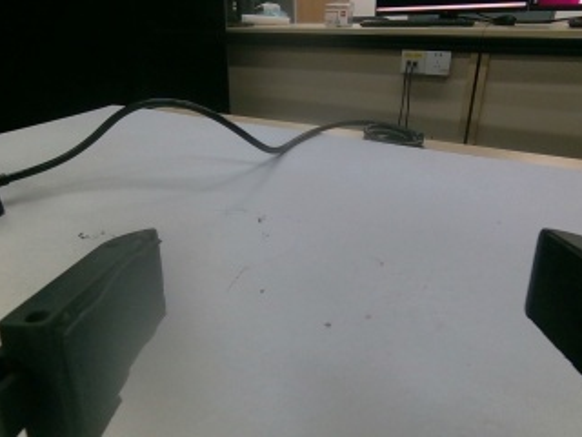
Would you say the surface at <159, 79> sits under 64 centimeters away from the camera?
no
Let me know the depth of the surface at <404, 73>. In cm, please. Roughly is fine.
approximately 146 centimeters
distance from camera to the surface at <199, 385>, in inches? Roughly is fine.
approximately 7 inches
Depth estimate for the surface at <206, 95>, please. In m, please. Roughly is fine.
approximately 1.69 meters
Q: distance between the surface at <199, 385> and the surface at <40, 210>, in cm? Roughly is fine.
approximately 24 centimeters
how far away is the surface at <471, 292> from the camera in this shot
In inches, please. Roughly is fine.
approximately 9 inches
